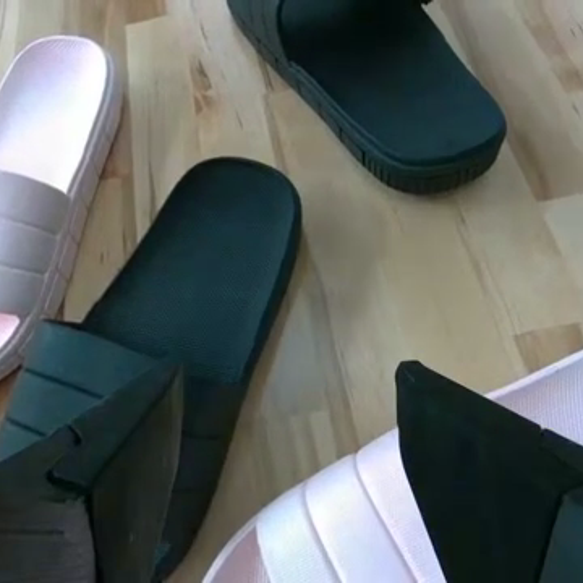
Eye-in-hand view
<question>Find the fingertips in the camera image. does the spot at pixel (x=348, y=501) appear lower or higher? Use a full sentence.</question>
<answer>In the camera image, the spot at pixel (x=348, y=501) appears lower than the fingertips.</answer>
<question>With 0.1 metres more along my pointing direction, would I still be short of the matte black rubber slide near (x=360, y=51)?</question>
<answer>Yes.</answer>
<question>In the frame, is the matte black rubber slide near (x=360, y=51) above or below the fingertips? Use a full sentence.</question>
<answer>The matte black rubber slide near (x=360, y=51) appears above the fingertips in the frame.</answer>
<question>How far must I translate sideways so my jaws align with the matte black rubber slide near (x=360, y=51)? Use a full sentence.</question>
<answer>The TCP must translate sideways to align with the matte black rubber slide near (x=360, y=51), by 0.055 metres to the right.</answer>
